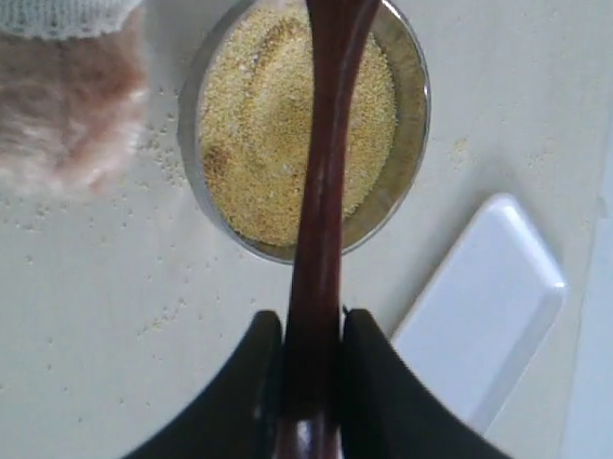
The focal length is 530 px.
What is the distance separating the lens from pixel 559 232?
519 mm

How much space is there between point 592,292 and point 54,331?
52.8cm

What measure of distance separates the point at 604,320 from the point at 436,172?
0.311 meters

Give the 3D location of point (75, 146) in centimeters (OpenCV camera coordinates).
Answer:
(-6.0, -2.2, 13.9)

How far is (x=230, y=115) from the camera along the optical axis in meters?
0.244

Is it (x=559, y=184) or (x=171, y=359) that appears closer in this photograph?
(x=171, y=359)

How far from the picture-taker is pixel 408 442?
0.233ft

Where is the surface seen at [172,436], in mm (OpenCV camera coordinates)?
(-18, 27, 72)

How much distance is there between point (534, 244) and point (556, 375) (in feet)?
0.654

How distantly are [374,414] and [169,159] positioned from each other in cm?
22.6

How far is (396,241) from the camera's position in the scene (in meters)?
0.394

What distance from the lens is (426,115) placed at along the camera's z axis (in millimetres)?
281

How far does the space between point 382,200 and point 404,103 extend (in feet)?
0.177

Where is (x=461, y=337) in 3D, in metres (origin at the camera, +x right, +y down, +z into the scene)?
(0.136, 0.095, 0.472)

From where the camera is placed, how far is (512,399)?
1.826 feet

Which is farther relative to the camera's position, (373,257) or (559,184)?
(559,184)

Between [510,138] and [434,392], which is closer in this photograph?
[510,138]

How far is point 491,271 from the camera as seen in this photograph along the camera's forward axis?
0.470m

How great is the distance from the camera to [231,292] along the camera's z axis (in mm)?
325

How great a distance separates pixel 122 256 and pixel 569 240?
439mm

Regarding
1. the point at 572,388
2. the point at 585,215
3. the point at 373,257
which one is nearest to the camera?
the point at 373,257

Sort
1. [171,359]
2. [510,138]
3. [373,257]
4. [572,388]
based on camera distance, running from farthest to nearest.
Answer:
[572,388]
[510,138]
[373,257]
[171,359]

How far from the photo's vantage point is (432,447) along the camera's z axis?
2.74 inches
